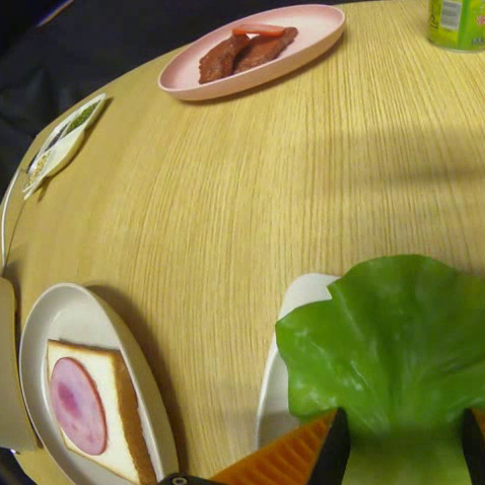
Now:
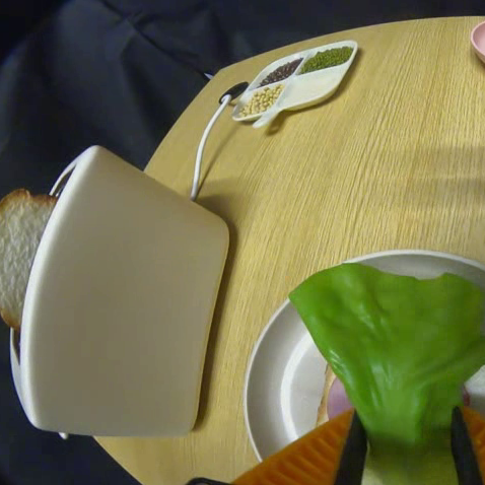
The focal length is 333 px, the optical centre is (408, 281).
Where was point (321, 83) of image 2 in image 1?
[68, 145]
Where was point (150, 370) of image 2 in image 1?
out of view
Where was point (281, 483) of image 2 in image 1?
on the gripper
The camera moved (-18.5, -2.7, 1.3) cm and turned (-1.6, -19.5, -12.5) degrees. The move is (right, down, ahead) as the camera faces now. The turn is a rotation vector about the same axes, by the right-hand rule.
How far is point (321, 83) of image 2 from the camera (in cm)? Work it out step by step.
Same point in image 1: (68, 145)
Lens distortion: too large to triangulate
Estimated depth ≈ 30.2 cm
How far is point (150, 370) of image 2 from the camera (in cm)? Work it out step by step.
Same point in image 1: out of view, so can't triangulate
Estimated depth ≈ 17.3 cm
